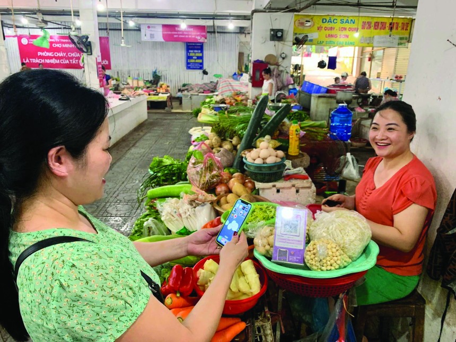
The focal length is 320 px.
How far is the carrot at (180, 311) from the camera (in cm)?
158.1
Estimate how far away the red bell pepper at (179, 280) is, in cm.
164.3
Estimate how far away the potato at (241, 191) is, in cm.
276.2
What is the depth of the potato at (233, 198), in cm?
269.1
